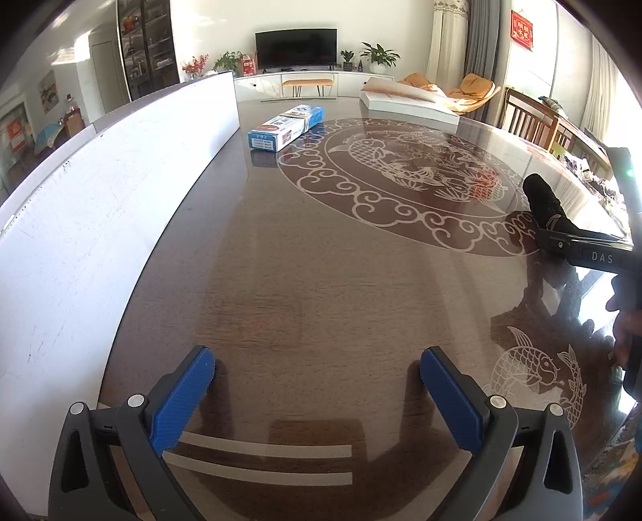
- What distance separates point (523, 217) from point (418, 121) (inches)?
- 11.2 inches
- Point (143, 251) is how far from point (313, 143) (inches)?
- 8.7 inches
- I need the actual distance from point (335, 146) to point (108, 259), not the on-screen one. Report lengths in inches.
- 10.0 inches
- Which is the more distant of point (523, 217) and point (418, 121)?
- Point (418, 121)
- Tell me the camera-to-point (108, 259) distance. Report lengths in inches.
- 4.3 inches
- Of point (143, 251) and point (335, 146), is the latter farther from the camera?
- Yes
